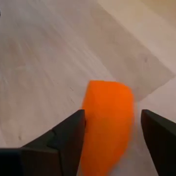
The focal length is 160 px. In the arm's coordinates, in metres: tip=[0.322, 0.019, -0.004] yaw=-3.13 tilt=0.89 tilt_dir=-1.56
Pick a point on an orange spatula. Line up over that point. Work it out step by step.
Orange spatula: at (108, 117)
Spot straight below the gripper: (111, 117)
Offset right in the image ≈ -0.002 m
Offset up in the image ≈ 0.000 m
Image right, in the arm's axes = (cos(yaw), sin(yaw)) = (cos(-3.13), sin(-3.13)) = (-1.000, -0.012)
Image up, in the arm's axes = (-sin(yaw), cos(yaw)) = (0.012, -1.000)
Move = offset right · image right + offset up · image up = -0.002 · (-1.000, -0.012) + 0.000 · (0.012, -1.000) = (0.002, 0.000) m
Target = tip + move = (0.322, 0.019) + (0.002, 0.000) = (0.324, 0.019) m
Distance to move = √(0.002² + 0.000²) = 0.002 m
Lined up before moving (within 0.02 m)? 0.002 < 0.02, so yes
